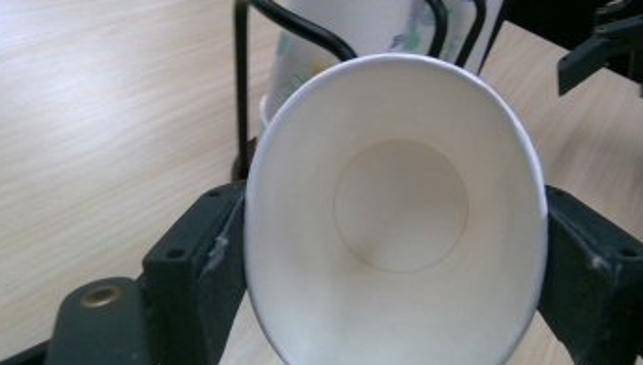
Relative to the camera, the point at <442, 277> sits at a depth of 11.1 cm.
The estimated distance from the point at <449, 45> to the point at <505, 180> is 17.5 cm.
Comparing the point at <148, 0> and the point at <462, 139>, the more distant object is the point at <148, 0>.
